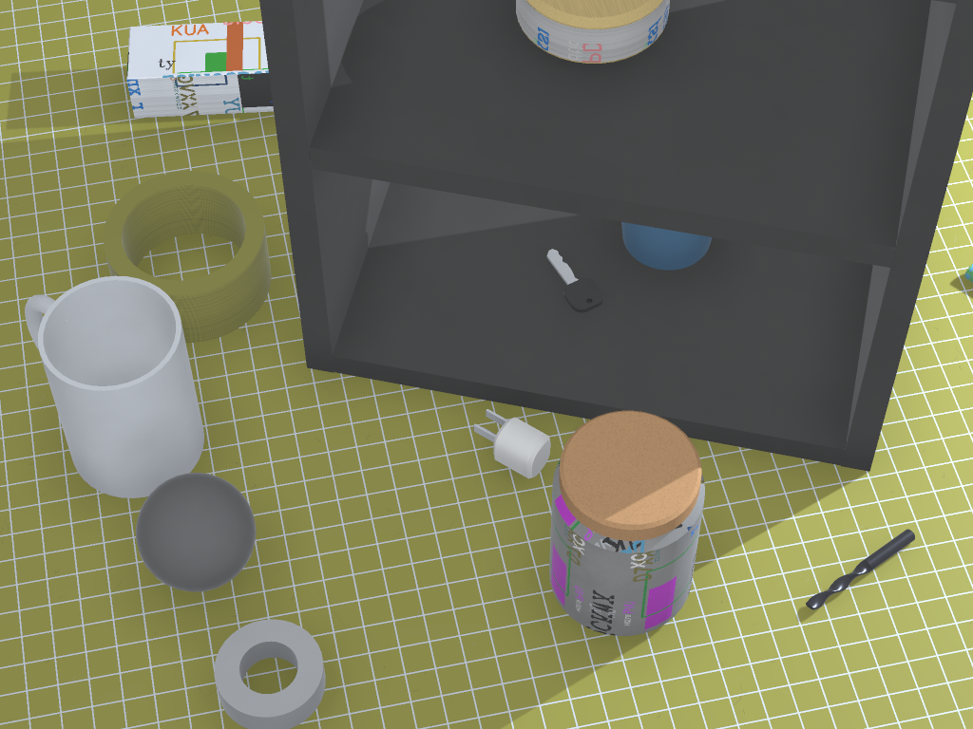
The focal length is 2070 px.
would the ball be more than 30 millimeters across
True or false?
Answer:
true
For a 150 millimeters opening, is the jar narrow enough? True or false?
Answer:
true
